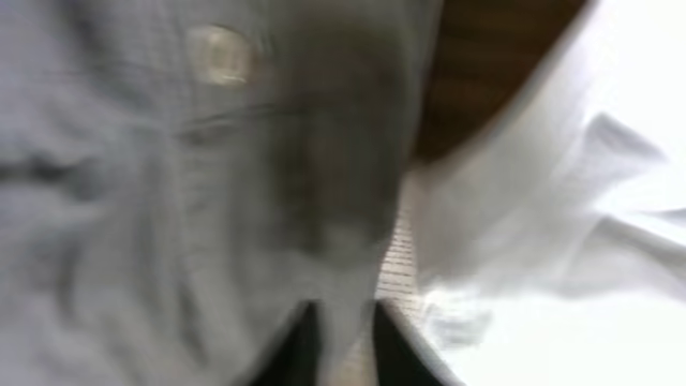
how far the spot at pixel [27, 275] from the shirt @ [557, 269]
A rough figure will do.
I get 22 centimeters.
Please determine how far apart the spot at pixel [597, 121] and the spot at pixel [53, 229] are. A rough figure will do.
Straight line: 21 centimeters.
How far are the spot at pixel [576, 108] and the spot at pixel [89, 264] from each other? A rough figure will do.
I get 19 centimeters.
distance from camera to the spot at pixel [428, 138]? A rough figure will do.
The spot at pixel [428, 138] sits about 15 centimeters away.
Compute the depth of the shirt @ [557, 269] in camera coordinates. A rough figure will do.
15 centimeters.
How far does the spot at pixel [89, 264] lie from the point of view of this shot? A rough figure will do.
I'd estimate 13 centimeters.
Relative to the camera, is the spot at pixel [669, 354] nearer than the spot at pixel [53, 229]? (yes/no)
no
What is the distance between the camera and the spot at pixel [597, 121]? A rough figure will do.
Roughly 13 centimeters from the viewpoint.
